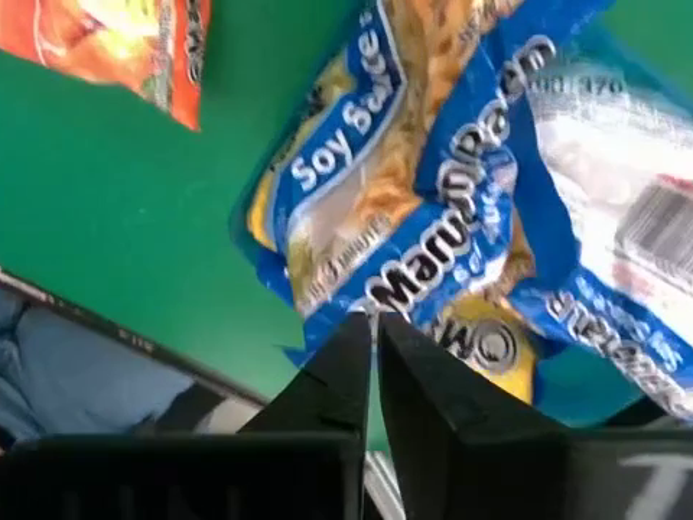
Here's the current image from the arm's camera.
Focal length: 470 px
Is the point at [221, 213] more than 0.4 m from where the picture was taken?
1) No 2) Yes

1

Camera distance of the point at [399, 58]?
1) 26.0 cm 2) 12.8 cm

2

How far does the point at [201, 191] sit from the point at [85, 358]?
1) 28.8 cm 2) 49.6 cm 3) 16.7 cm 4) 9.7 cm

2

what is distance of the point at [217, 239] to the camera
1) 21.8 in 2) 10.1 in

2

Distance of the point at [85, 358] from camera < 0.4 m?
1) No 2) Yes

1

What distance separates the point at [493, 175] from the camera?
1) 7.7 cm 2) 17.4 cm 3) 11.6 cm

3

